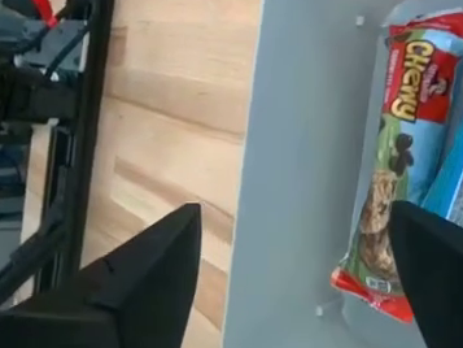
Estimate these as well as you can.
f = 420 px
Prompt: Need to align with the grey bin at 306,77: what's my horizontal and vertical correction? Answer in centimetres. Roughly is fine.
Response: Right 1 centimetre, up 2 centimetres.

